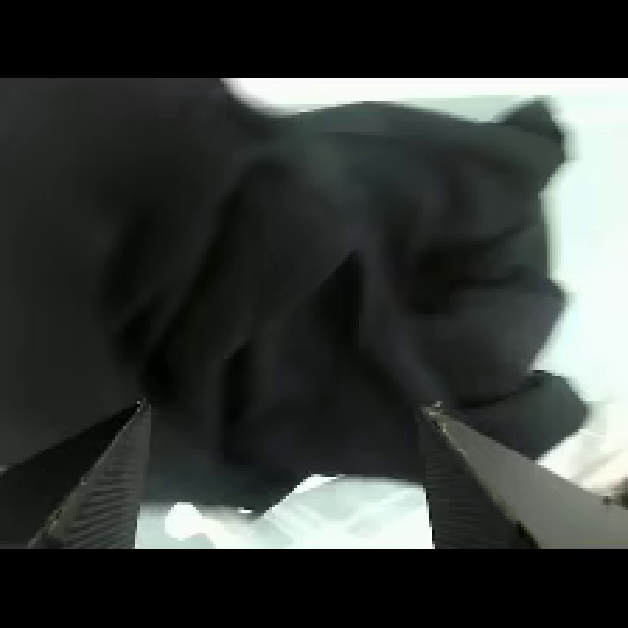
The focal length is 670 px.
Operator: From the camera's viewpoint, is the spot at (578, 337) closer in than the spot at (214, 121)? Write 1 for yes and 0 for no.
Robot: 0
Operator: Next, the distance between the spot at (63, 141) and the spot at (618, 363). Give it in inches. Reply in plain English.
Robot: It comes to 18.7 inches.
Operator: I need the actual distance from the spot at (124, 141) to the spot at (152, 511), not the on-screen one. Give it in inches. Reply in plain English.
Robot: Around 6.8 inches.
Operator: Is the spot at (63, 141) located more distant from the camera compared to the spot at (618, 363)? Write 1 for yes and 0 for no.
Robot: 0
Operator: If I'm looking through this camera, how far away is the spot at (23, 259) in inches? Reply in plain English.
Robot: I'd say 10.9 inches.
